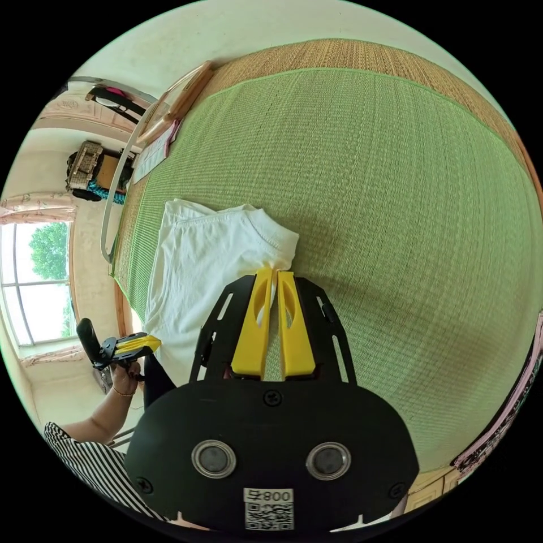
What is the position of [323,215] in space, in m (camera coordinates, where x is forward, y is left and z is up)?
(0.180, -0.059, 0.073)

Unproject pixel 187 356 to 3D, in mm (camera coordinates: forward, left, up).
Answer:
(292, 190, -174)

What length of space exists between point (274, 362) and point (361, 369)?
4.76 inches

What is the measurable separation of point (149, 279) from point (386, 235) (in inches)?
21.49

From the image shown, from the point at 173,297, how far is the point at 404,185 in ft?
1.411

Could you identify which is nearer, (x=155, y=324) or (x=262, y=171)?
(x=262, y=171)

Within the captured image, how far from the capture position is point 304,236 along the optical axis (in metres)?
0.191

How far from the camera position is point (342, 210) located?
0.170 meters

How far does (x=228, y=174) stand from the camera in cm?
24.3

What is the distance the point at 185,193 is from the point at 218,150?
120 millimetres

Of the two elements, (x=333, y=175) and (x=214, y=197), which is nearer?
(x=333, y=175)

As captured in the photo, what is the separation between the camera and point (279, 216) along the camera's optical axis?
0.670 feet

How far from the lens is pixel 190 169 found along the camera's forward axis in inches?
11.49

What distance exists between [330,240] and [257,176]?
0.150m

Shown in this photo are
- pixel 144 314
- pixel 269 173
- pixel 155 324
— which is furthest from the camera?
pixel 144 314

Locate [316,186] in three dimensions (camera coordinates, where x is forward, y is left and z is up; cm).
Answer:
(18.2, -5.3, 11.4)

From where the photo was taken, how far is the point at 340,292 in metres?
0.175

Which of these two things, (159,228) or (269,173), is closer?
(269,173)

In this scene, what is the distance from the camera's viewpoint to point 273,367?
21.7 centimetres

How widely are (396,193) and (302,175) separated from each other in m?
0.122

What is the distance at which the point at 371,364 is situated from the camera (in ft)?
0.517

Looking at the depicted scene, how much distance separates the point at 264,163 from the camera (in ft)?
0.694

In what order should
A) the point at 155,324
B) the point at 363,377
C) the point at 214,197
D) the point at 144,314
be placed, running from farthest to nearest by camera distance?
the point at 144,314 → the point at 155,324 → the point at 214,197 → the point at 363,377
